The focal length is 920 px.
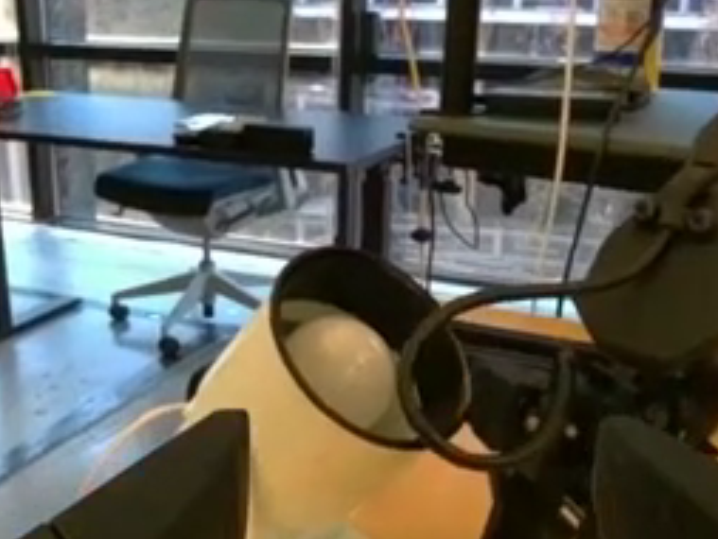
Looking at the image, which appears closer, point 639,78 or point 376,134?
point 639,78

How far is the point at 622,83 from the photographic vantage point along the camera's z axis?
1.327m

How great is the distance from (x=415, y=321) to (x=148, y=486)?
391 mm

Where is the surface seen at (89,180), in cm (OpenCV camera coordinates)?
(-120.6, -39.7, 408.1)

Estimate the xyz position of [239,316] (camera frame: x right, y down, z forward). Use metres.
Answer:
(-0.423, 0.167, 3.238)

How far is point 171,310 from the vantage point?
317.6 cm

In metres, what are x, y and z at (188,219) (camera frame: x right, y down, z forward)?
(-0.526, -0.151, 2.822)

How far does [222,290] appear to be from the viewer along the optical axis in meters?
3.198

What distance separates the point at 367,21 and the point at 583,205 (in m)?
2.621

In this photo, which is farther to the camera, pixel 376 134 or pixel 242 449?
pixel 376 134

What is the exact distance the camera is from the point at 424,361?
0.469 m

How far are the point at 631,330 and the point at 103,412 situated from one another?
93.32 inches

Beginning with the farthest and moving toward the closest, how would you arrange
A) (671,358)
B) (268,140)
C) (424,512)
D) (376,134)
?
1. (376,134)
2. (268,140)
3. (424,512)
4. (671,358)

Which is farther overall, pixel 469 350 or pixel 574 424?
pixel 469 350

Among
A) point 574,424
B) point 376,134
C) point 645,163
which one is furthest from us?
point 376,134

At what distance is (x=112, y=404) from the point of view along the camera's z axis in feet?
8.633

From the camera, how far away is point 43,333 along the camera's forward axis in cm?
311.5

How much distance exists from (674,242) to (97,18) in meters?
3.899

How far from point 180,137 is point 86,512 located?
2.158 m

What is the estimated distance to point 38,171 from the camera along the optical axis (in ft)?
13.698

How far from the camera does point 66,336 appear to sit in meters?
3.096

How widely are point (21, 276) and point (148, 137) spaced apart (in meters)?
1.572

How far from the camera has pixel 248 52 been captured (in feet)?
10.252
